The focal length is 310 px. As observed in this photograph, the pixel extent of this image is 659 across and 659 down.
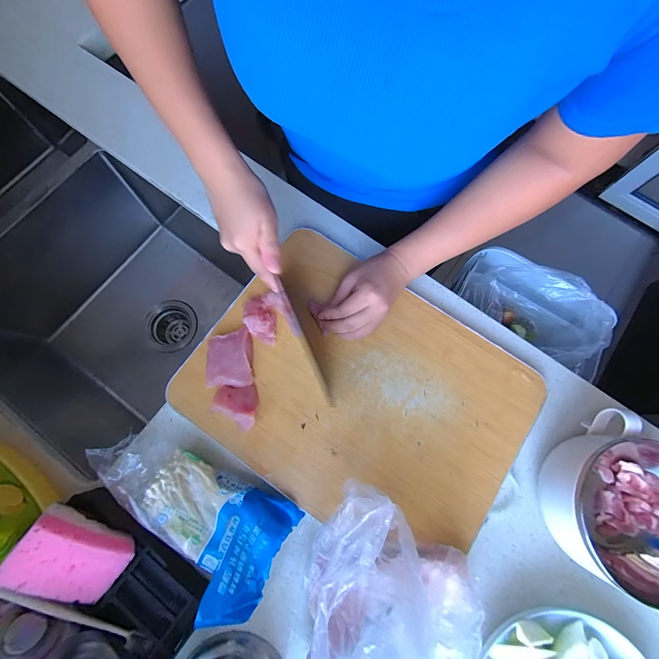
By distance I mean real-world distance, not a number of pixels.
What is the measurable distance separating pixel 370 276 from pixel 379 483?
0.24m

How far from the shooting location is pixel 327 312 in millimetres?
379

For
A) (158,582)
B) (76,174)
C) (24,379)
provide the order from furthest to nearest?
(24,379) > (76,174) > (158,582)

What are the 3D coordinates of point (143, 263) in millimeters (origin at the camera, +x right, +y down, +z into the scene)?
(-400, -143, 661)

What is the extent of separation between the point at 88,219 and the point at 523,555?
32.67 inches

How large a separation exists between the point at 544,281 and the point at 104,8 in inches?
24.36

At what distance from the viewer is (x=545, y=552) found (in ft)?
1.17

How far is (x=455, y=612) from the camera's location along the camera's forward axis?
0.880ft

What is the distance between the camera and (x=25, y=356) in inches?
22.37

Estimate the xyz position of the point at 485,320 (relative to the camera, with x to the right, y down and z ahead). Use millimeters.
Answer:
(214, -12, 422)

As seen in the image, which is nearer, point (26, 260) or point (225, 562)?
point (225, 562)

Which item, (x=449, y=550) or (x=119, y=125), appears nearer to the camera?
(x=449, y=550)

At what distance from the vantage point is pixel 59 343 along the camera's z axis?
0.62 m

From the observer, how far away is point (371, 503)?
10.37 inches

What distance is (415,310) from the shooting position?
408mm

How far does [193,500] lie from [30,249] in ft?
1.63

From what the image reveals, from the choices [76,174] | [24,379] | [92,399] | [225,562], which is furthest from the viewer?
[92,399]

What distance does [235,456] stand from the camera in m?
0.36

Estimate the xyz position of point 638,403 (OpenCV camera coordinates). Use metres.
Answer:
(0.952, 0.228, 0.949)

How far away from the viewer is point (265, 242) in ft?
1.03

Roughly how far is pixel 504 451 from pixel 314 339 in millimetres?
264

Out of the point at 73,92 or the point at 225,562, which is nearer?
the point at 225,562

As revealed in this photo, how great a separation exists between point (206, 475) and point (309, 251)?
0.30 m
